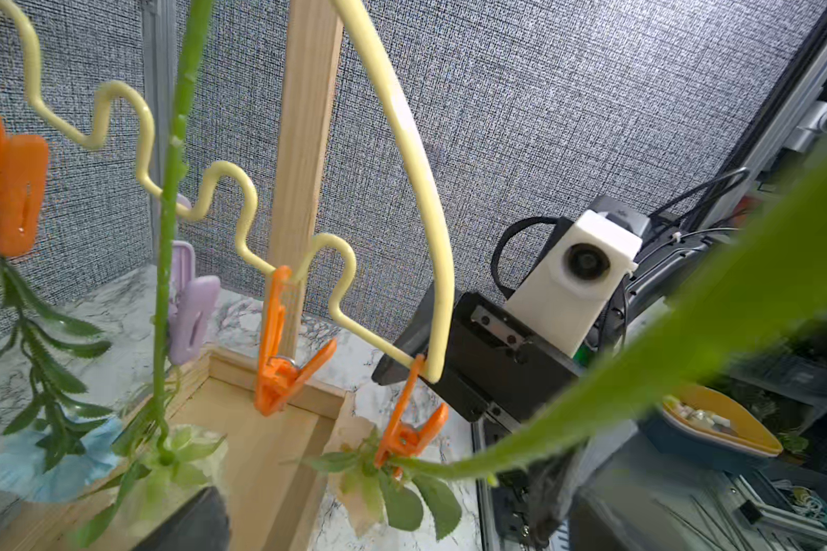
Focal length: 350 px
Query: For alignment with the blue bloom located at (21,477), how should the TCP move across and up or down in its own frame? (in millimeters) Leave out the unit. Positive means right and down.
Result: (-213, 86)
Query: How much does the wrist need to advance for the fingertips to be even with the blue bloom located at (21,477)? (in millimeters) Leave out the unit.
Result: 75
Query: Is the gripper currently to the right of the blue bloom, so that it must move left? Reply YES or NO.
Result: YES
